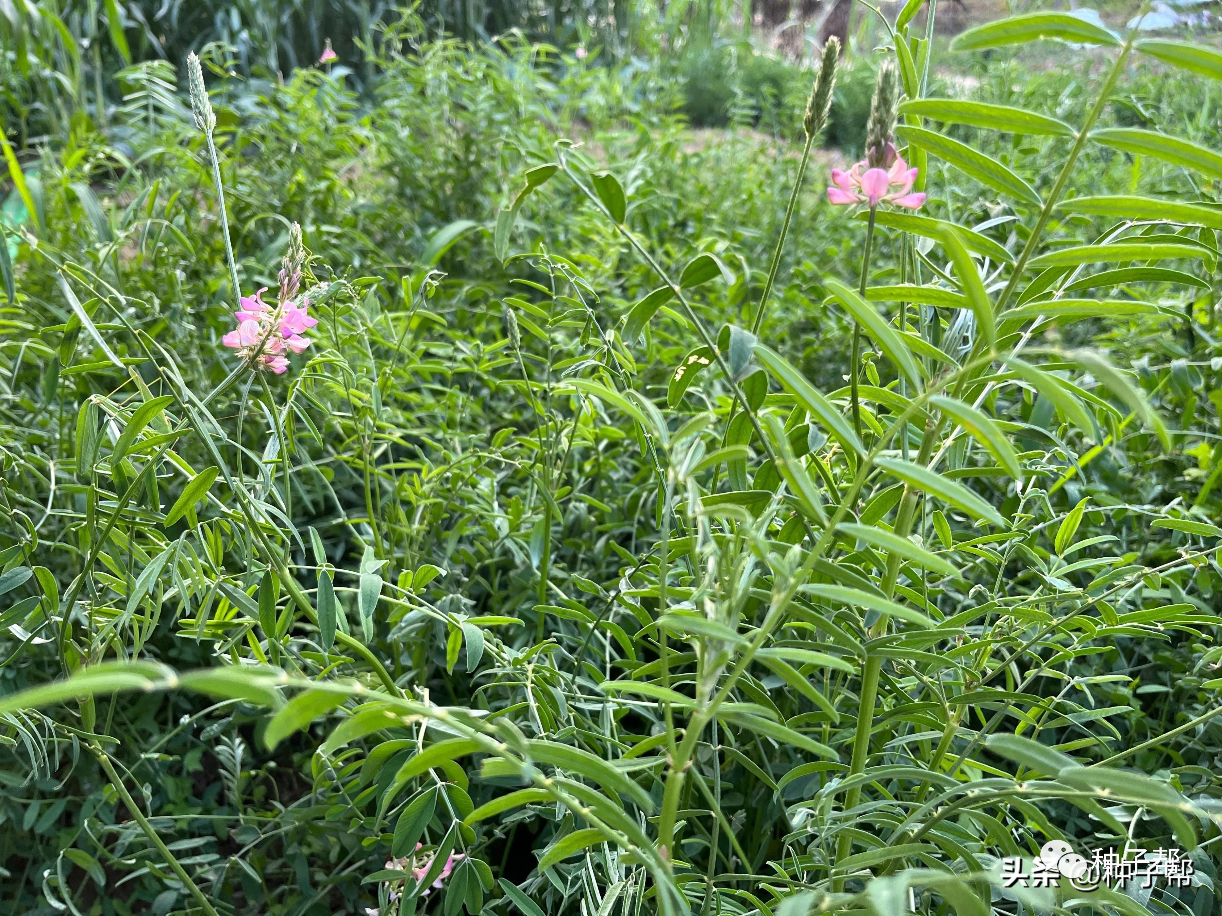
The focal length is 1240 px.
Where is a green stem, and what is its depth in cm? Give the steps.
Pixel: (878, 659)
Endpoints: (833, 886), (932, 420)
Apparent size = √((932 - 833)² + (886 - 420)²) = 476 px
Physical size ≈ 9.6 cm
Depth = focal length × physical size / apparent size = 1240 × 9.6 / 476 = 25.0 cm
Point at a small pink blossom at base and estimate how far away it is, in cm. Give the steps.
Pixel: (269, 332)
Endpoints: (223, 343), (317, 319)
Apparent size = √((317 - 223)² + (343 - 319)²) = 97 px
Physical size ≈ 2.1 cm
Depth = focal length × physical size / apparent size = 1240 × 2.1 / 97 = 26.8 cm
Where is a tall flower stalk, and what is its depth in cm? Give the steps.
Pixel: (871, 193)
Endpoints: (853, 428), (890, 61)
Apparent size = √((890 - 853)² + (428 - 61)²) = 369 px
Physical size ≈ 7.2 cm
Depth = focal length × physical size / apparent size = 1240 × 7.2 / 369 = 24.2 cm
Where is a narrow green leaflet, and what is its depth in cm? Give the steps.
Pixel: (986, 116)
Endpoints: (902, 104), (1073, 130)
Apparent size = √((1073 - 902)² + (130 - 104)²) = 173 px
Physical size ≈ 3.1 cm
Depth = focal length × physical size / apparent size = 1240 × 3.1 / 173 = 22.2 cm
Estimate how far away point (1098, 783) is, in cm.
18.9
